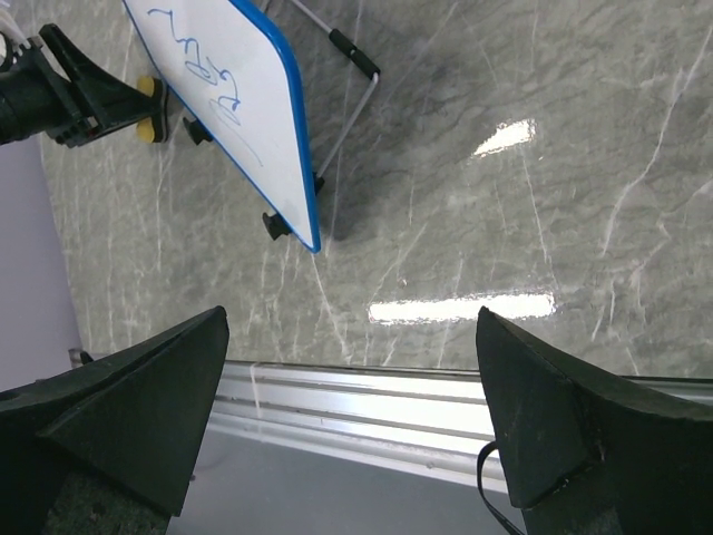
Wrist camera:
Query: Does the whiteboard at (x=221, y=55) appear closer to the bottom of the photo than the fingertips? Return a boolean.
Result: false
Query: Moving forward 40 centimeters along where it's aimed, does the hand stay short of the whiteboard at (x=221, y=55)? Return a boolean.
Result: false
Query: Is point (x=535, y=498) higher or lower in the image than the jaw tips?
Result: lower
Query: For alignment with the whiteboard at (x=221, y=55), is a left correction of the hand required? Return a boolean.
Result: true
